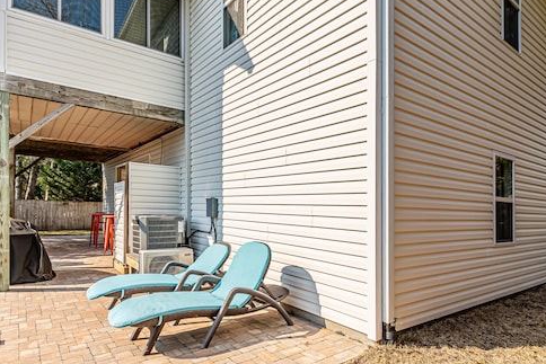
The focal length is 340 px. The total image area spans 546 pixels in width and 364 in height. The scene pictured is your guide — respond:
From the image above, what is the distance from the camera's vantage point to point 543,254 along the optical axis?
576 centimetres

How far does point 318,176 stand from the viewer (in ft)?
12.6

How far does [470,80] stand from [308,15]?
2.28 metres

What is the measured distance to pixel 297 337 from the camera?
11.1ft

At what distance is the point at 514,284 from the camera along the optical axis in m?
5.01

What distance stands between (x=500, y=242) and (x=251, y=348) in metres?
3.84

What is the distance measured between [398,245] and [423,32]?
236 cm

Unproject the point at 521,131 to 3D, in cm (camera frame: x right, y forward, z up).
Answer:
(398, 529, 81)

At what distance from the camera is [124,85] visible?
6.47 metres

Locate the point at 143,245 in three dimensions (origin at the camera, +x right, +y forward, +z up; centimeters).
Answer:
(-227, 606, -112)

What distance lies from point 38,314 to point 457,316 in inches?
196

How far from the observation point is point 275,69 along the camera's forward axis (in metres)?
4.62

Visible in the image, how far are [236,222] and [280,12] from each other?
3.10 m

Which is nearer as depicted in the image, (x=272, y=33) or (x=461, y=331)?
(x=461, y=331)

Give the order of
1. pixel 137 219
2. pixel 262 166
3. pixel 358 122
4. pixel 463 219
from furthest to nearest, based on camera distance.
pixel 137 219 > pixel 262 166 > pixel 463 219 > pixel 358 122

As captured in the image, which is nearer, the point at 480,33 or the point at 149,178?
the point at 480,33

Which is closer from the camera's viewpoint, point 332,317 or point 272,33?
point 332,317

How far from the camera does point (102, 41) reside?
20.4 feet

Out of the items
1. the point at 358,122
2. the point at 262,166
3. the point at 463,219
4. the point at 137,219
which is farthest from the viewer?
the point at 137,219

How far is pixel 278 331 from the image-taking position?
3561mm

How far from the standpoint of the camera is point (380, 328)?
3.11 m

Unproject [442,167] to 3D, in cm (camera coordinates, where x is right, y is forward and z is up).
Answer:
(197, 385, 17)

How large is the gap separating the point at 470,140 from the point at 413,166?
1.40m
